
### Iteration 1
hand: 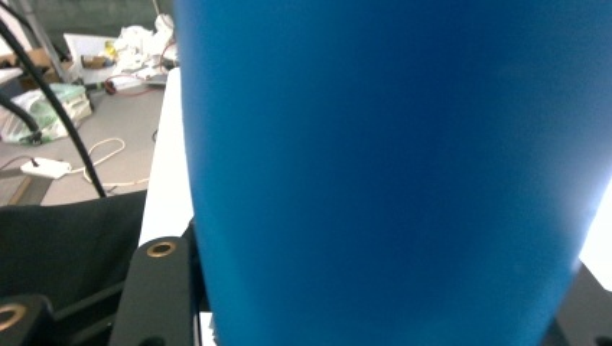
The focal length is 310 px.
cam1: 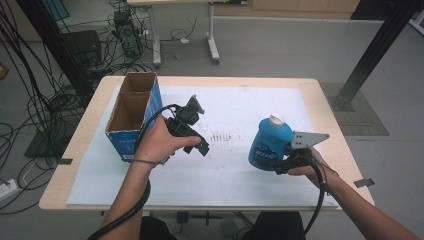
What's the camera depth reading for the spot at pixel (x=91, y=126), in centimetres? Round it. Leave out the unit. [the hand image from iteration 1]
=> 192

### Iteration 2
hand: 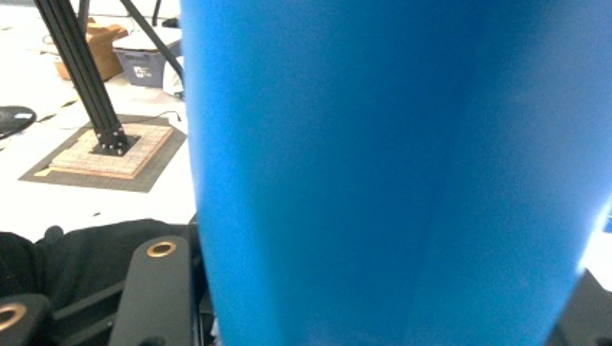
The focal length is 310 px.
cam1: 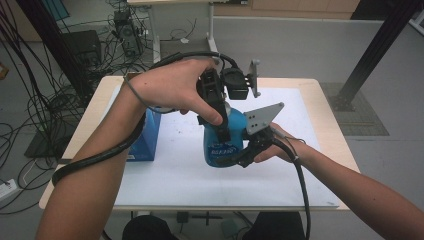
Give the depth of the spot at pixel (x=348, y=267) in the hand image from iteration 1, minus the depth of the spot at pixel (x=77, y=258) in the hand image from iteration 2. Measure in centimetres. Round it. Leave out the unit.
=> -32
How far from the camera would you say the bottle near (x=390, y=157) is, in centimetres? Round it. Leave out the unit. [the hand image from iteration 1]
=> 4
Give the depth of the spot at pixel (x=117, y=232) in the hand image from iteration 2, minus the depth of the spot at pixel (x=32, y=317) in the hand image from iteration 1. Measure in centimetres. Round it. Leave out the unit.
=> 34
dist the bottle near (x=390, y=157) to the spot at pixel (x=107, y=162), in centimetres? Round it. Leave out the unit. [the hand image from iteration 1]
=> 184
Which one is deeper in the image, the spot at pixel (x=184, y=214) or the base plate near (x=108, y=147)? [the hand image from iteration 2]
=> base plate near (x=108, y=147)
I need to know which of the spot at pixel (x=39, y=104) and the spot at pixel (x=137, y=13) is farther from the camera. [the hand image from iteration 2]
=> spot at pixel (x=39, y=104)
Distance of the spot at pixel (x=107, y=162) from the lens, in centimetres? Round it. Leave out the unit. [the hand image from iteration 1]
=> 158
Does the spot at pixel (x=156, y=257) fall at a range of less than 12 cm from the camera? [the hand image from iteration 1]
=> Yes.
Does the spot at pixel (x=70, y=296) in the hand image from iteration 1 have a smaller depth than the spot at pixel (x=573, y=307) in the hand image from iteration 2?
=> No.
